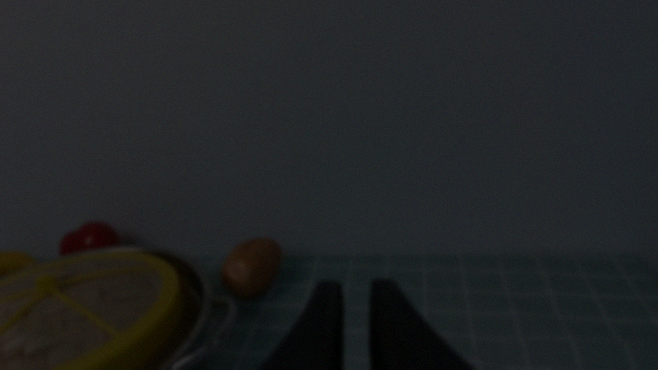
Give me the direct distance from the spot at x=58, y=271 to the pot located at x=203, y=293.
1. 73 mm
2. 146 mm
2
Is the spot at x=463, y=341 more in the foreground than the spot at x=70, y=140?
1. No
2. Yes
2
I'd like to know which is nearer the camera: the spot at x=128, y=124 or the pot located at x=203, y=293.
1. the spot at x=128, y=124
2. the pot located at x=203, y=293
2
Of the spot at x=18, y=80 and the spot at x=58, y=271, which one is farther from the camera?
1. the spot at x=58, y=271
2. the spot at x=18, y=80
2
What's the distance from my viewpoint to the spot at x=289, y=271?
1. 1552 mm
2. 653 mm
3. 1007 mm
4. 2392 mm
2
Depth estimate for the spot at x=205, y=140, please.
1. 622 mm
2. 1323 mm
1
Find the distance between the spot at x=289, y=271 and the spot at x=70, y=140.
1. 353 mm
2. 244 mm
1
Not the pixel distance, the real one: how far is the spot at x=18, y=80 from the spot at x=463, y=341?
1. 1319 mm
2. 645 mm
2
